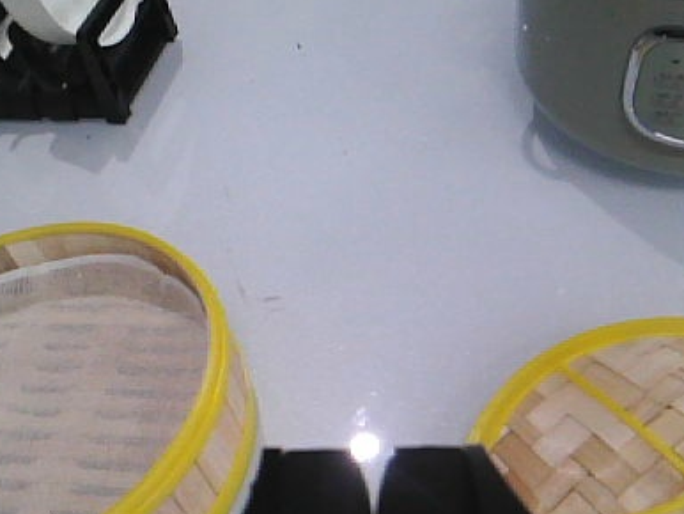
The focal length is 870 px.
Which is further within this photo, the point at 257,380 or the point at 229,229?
the point at 229,229

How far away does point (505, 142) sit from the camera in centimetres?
59.6

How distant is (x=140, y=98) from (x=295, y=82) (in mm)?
125

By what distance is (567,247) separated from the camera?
0.523 m

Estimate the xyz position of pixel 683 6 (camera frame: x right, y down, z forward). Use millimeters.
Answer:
(171, -126, 440)

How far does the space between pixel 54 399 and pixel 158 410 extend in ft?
0.208

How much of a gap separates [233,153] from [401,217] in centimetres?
14.7

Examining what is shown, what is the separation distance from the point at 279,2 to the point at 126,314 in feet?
1.220

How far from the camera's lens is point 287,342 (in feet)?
1.668

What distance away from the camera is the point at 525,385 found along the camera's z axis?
438 mm

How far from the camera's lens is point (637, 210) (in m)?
0.534

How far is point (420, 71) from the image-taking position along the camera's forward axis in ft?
2.185

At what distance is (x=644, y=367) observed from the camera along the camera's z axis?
42.4cm

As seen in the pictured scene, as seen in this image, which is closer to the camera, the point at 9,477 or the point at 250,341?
the point at 9,477

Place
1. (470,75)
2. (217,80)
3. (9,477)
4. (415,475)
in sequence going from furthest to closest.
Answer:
1. (217,80)
2. (470,75)
3. (9,477)
4. (415,475)

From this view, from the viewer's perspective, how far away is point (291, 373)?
493 millimetres

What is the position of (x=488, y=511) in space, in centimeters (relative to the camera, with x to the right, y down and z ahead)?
(1.6, 2.8, 9.5)

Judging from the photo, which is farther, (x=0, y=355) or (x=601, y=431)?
(x=0, y=355)

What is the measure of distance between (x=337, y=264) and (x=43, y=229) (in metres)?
0.174

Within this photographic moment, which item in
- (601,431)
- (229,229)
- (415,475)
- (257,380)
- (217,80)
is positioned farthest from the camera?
(217,80)

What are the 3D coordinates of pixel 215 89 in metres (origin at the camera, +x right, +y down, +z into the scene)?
(-0.100, -0.132, 0.694)

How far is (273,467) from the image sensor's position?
0.108 metres

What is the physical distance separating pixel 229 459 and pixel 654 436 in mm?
201
